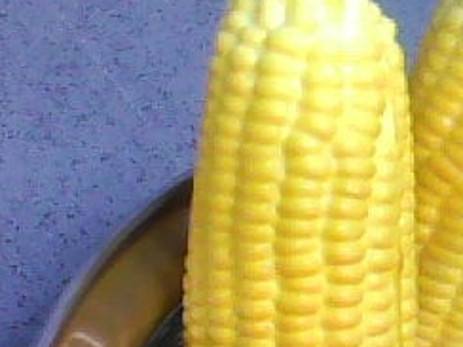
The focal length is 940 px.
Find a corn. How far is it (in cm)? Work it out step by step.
Pixel: (298, 287)
Edges: (194, 184), (412, 184)
Size in the image = 412 − 194 = 218 px
Actual size ≈ 4.2 cm
Distance = focal length × actual size / size in the image = 940 × 4.2 / 218 = 18.1 cm
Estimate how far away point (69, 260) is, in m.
0.358
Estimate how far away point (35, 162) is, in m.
0.385
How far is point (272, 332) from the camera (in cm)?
17.6
